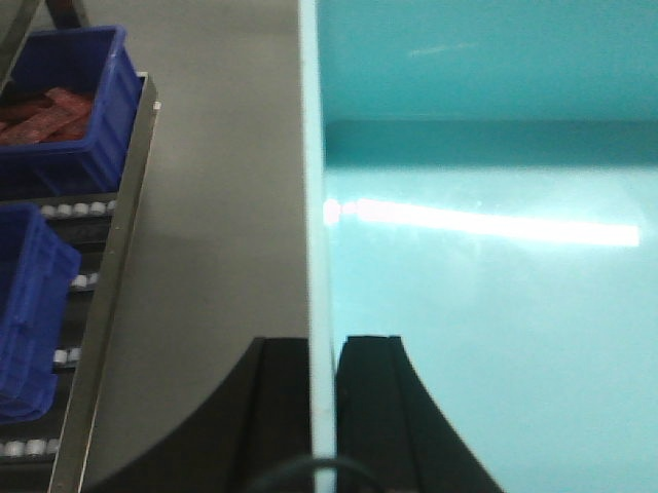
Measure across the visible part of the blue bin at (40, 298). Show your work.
True size ≈ 36.9 cm
Opposite edges: (40, 211), (40, 416)
Size in pixels = 416 - 211 = 205 px
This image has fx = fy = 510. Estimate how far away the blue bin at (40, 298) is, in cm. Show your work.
Distance = focal length × true size / size in pixels = 510 × 36.9 / 205 = 91.8 cm
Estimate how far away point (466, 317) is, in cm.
19.9
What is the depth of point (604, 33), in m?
0.215
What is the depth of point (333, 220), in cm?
23.6
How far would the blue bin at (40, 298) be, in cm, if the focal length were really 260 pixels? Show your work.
Distance = focal length × true size / size in pixels = 260 × 36.9 / 205 = 46.8 cm
